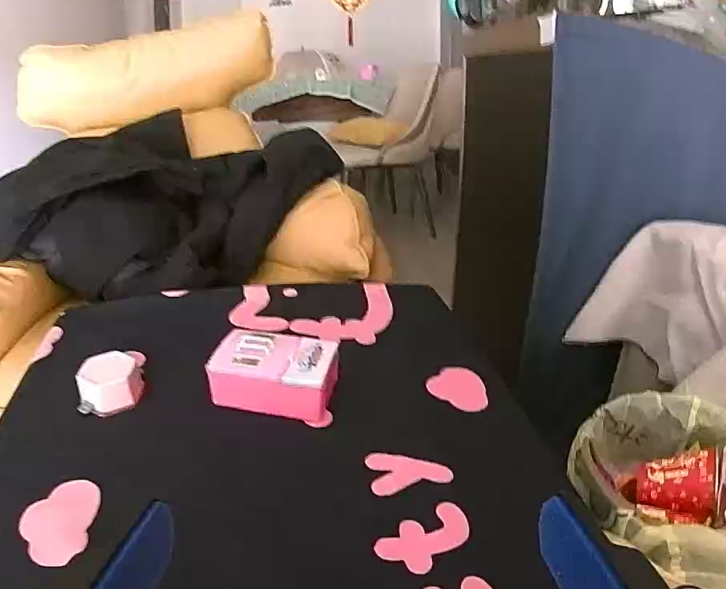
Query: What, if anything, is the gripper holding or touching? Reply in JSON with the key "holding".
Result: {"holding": null}
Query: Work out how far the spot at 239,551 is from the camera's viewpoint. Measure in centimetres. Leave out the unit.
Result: 30
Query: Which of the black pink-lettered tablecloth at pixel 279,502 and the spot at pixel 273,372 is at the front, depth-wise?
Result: black pink-lettered tablecloth
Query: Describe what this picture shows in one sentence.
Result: A black table surface with pink designs holds a pink box and a small pale pink hexagonal item, with a yellow sofa draped in black fabric, a dining area and a lined trash bin around it.
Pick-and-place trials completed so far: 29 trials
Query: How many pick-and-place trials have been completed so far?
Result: So far, 29 trials have been completed.
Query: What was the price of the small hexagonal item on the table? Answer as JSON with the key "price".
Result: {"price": "cannot tell from the photo"}
